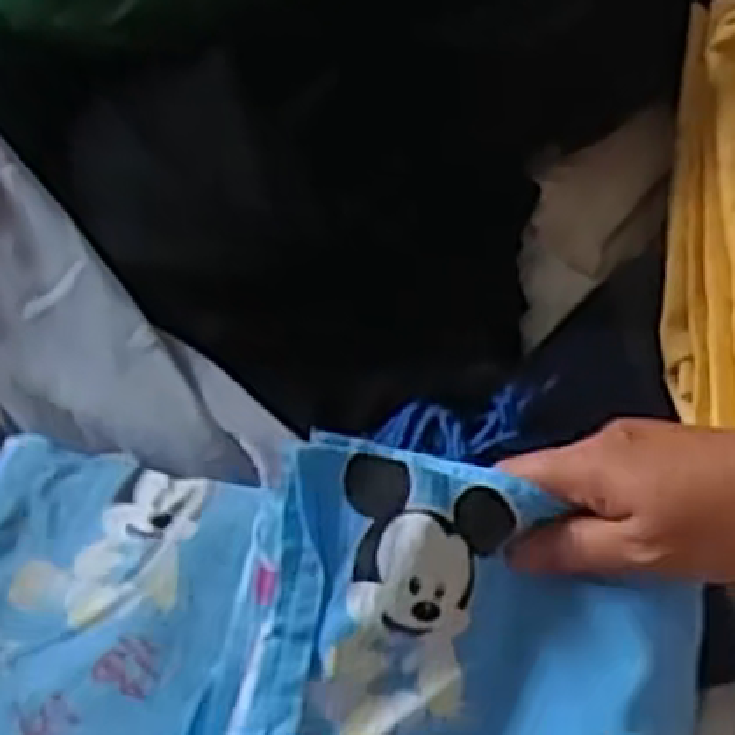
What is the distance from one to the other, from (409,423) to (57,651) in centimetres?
18.8

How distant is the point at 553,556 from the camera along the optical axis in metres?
0.497

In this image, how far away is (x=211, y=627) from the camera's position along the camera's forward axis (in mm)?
560

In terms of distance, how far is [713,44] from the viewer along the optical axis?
76.9 cm

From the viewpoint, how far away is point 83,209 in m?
0.634

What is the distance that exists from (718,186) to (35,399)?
0.384 meters

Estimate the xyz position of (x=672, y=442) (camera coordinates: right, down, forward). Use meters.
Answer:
(0.114, 0.028, 0.475)

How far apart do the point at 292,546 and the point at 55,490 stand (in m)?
0.174

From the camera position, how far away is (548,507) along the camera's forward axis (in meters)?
0.492

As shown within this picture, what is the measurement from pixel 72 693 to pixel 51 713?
0.011 metres

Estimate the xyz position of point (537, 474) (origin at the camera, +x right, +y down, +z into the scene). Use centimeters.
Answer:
(6.6, 4.1, 49.6)

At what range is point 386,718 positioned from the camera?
482 mm

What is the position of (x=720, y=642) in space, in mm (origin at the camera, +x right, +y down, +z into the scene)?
(172, 133, 620)

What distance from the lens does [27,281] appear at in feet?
2.112

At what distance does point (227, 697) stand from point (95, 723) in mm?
80

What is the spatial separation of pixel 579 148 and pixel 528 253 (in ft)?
0.254

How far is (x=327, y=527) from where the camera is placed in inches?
19.45

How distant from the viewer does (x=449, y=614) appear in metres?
0.491
